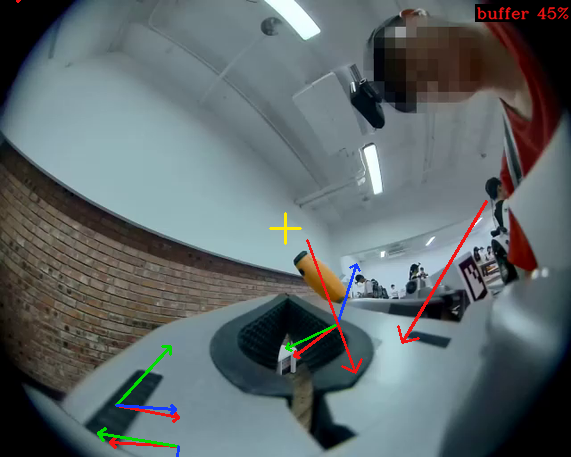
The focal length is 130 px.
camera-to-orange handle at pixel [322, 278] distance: 13 centimetres
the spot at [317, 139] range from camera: 199 centimetres
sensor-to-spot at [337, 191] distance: 238 centimetres
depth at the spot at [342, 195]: 308 centimetres
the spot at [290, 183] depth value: 268 centimetres
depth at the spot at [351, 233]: 348 centimetres
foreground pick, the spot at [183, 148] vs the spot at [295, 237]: the spot at [183, 148]
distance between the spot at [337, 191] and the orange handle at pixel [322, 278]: 255 centimetres
